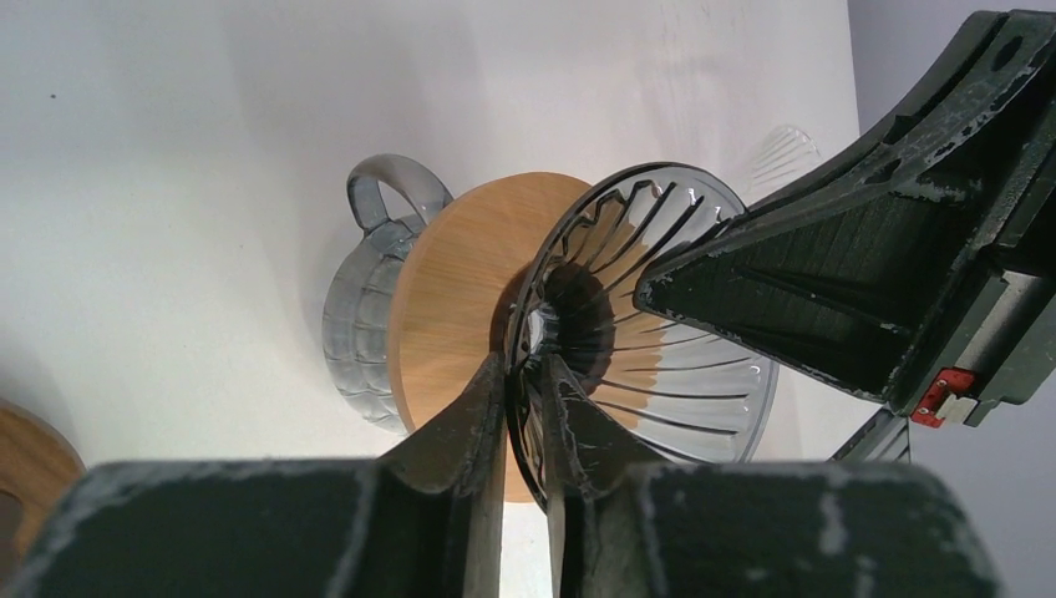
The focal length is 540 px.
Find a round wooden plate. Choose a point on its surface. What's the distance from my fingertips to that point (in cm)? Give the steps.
Where the fingertips would meet: pixel (525, 364), depth ≈ 14.9 cm
Round wooden plate: pixel (482, 239), depth ≈ 18.2 cm
Ahead = object depth − fingertip depth = 18.2 − 14.9 = 3.3 cm
Right of the fingertips ≈ -1.5 cm
Down from the fingertips ≈ -3.8 cm
Distance = √(ahead² + right² + down²) = √(3.3² + (-1.5)² + (-3.8)²) = 5.3 cm
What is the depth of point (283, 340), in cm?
23.8
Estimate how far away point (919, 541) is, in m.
0.030
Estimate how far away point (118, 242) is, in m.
0.202
